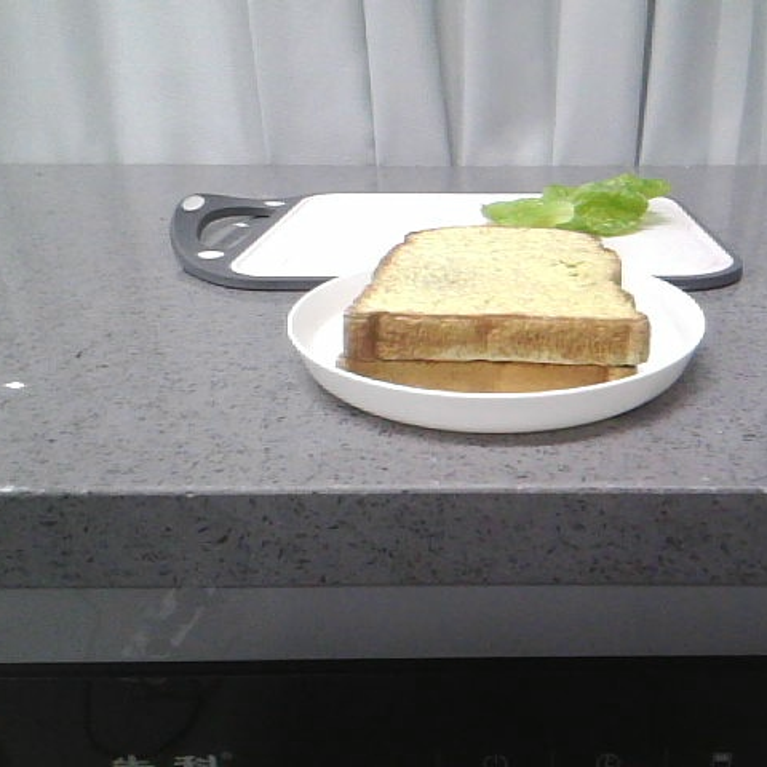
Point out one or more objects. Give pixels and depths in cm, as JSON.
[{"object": "green lettuce leaf", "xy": [603, 206], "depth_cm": 54.5}, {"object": "white curtain", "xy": [64, 82], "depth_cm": 81.9}, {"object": "white round plate", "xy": [321, 317], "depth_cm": 37.8}]
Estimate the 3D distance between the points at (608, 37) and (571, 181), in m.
0.145
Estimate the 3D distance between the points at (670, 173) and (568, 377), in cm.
61.3
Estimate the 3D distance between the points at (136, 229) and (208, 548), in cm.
73.4
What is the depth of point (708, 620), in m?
0.307
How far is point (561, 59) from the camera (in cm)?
81.7
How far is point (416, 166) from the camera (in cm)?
84.5
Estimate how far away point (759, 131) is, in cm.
85.6
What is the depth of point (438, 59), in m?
0.833
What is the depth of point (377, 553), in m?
0.268
